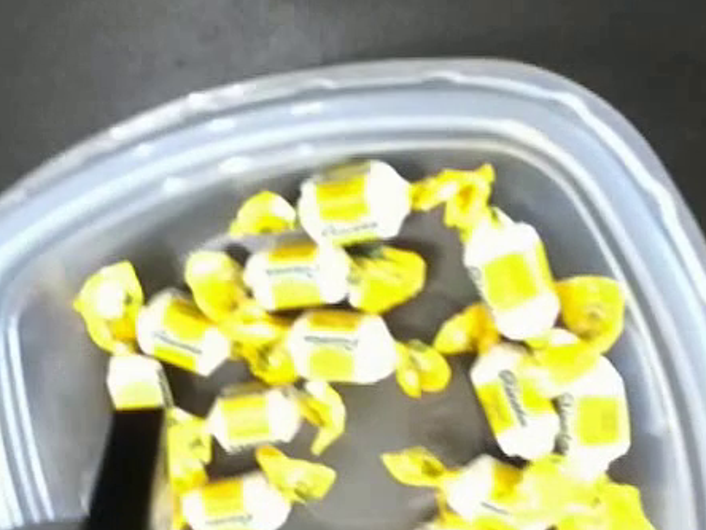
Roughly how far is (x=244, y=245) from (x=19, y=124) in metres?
0.068

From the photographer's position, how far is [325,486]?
0.285 metres

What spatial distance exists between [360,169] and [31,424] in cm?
10.2

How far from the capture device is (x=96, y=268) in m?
0.278

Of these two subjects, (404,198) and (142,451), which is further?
(404,198)

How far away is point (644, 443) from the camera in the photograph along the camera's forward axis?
0.270 m

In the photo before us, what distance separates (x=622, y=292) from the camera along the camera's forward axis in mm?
265

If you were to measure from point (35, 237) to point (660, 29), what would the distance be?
14.5 cm

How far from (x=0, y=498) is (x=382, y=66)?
139 mm

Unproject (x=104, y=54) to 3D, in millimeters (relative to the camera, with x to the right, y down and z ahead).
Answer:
(-61, -51, 287)

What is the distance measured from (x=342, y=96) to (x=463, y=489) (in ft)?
0.313

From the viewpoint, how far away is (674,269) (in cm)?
26.1

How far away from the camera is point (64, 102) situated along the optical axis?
29.2cm

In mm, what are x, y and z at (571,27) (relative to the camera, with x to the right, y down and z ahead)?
(47, -51, 263)

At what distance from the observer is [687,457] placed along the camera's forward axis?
10.53 inches

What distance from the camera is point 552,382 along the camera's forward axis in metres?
0.263

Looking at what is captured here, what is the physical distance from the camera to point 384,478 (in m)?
0.286

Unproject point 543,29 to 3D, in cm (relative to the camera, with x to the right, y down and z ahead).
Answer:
(4.1, -5.1, 26.4)

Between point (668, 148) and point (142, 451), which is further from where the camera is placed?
point (668, 148)
